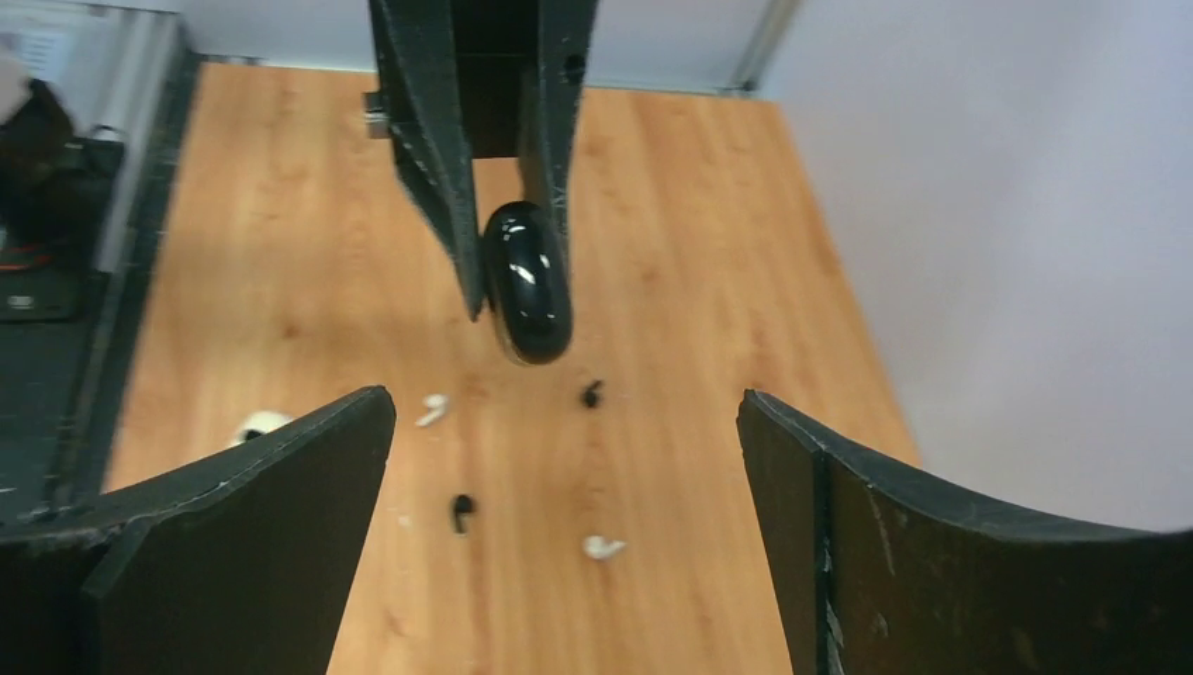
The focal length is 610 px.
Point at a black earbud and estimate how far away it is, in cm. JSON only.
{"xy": [519, 245], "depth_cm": 18.5}
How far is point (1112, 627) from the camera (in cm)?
4.7
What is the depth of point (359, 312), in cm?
55.4
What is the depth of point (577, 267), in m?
0.629
